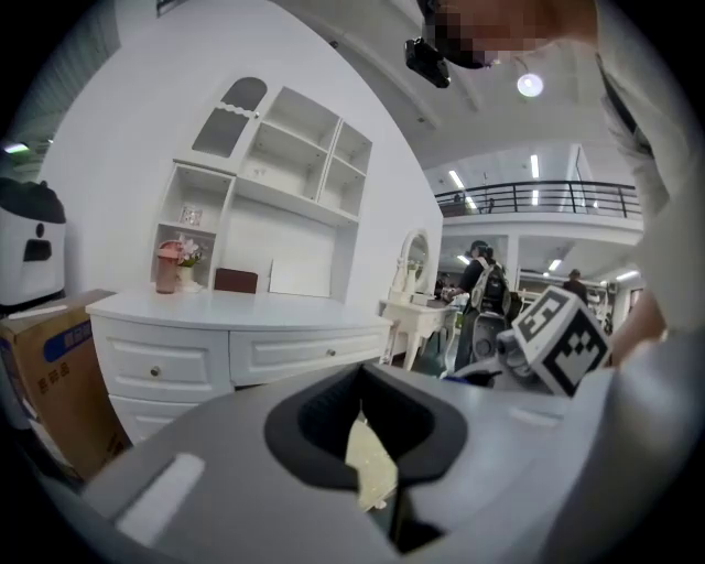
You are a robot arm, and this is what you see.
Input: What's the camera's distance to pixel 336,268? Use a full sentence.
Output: Looking through the camera, pixel 336,268 is about 112.5 centimetres away.
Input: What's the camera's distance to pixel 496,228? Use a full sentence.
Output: Looking through the camera, pixel 496,228 is about 306.5 centimetres away.
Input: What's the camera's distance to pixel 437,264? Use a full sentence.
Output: Looking through the camera, pixel 437,264 is about 230.4 centimetres away.
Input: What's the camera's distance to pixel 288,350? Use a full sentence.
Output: Looking through the camera, pixel 288,350 is about 43.9 centimetres away.
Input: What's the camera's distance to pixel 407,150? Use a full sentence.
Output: Looking through the camera, pixel 407,150 is about 162.2 centimetres away.
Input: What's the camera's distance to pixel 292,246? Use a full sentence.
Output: Looking through the camera, pixel 292,246 is about 99.7 centimetres away.
